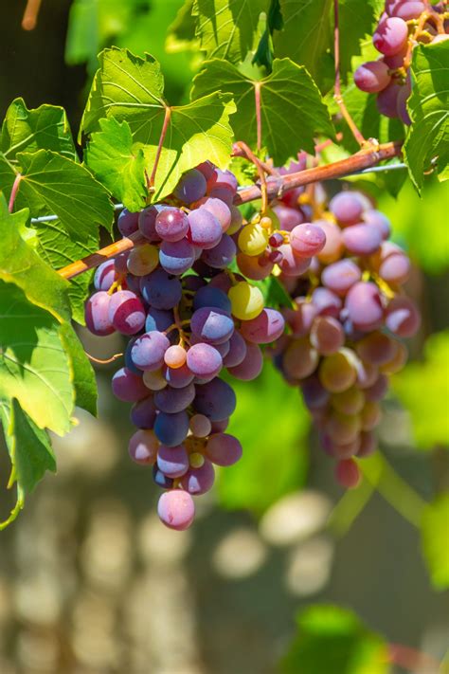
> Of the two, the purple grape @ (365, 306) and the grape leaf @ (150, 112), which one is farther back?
the purple grape
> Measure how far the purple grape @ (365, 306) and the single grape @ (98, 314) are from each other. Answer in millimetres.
224 mm
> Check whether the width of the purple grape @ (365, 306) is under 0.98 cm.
no
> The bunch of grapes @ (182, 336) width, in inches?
3.7 in
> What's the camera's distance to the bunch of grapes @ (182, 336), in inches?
25.4 in
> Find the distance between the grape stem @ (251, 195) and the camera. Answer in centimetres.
66.2 cm
